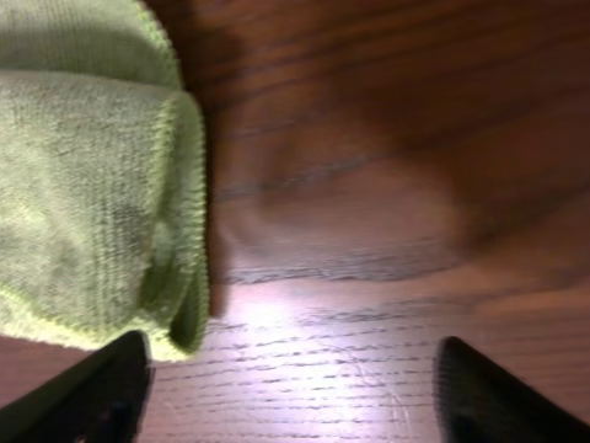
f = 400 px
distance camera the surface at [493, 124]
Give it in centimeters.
The z-distance from the camera to the surface at [493, 124] is 10.7 cm.
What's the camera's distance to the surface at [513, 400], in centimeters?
Along the camera's viewing axis, the surface at [513, 400] is 6.4 cm out.
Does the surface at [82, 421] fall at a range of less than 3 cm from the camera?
No.
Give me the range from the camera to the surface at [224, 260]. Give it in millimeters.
The surface at [224, 260] lies at roughly 136 mm from the camera.
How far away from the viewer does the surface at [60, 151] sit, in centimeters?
The z-distance from the camera to the surface at [60, 151] is 10.0 cm.
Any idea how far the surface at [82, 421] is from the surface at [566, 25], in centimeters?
The 3D distance between the surface at [82, 421] and the surface at [566, 25] comes to 13.5 cm.
